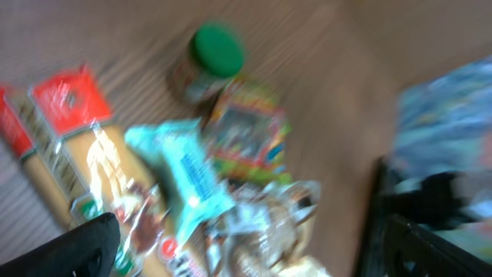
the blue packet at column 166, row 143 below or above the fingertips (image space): above
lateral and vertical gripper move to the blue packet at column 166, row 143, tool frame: left by 8.2 cm, down by 4.4 cm
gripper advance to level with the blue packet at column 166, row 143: 15.6 cm
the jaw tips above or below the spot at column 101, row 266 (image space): above
